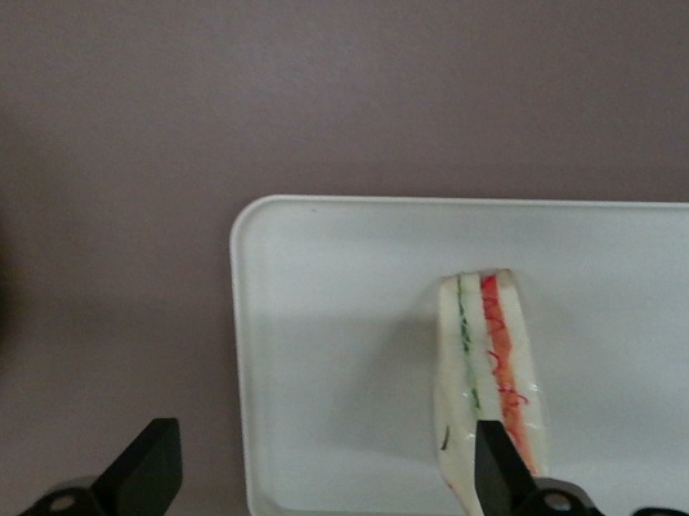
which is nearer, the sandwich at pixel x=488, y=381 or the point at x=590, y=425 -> the sandwich at pixel x=488, y=381
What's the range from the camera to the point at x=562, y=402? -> 34.7 centimetres, roughly.
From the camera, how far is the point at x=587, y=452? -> 35.5 centimetres from the camera.
